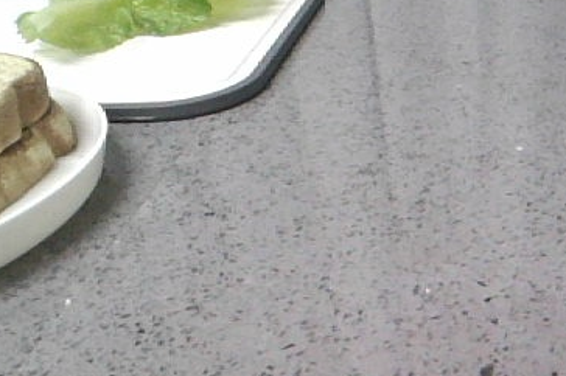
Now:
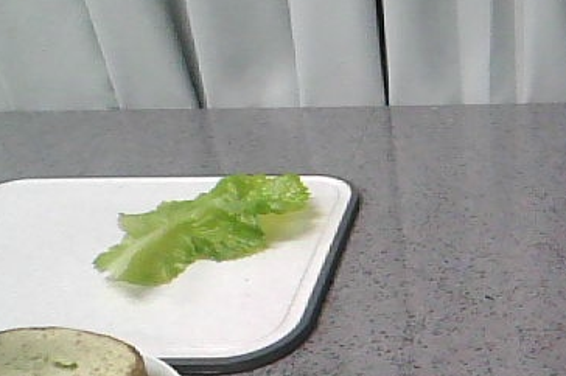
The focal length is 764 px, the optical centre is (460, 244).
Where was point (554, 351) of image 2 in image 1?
[539, 99]
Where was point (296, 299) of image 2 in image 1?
[246, 60]
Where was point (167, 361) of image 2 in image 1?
[94, 106]
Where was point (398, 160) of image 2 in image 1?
out of view
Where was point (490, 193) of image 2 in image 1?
out of view
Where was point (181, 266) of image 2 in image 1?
[118, 38]
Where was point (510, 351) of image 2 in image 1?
[489, 100]
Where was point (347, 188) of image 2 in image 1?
out of view
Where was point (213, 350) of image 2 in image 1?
[149, 98]
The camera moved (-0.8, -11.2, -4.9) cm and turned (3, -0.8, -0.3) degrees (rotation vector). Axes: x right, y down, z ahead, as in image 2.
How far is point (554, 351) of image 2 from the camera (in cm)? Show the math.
Same point in image 1: (539, 99)
Lens distortion: small
Without the rotation = (539, 99) rotated by (-3, 0.8, 0.3) degrees = (550, 140)
Parallax in y = 140 − 351 = -211 px
Pixels from centre = 140 − 244 = -104 px
Depth = (focal length × move down − pixels from centre × move ahead) ÷ parallax = (764 × (-11.2) − (-104) × (-4.9)) ÷ (-211) = (-8556.8 − 509.6) ÷ (-211) = -9066.4 ÷ (-211) = 43.0 cm
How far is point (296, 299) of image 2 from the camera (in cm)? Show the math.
Same point in image 1: (246, 60)
Lens distortion: small
Without the rotation = (246, 60) rotated by (-3, 0.8, 0.3) degrees = (261, 101)
Parallax in y = 101 − 299 = -198 px
Pixels from centre = 101 − 244 = -143 px
Depth = (focal length × move down − pixels from centre × move ahead) ÷ parallax = (764 × (-11.2) − (-143) × (-4.9)) ÷ (-198) = (-8556.8 − 700.7) ÷ (-198) = -9257.5 ÷ (-198) = 46.8 cm
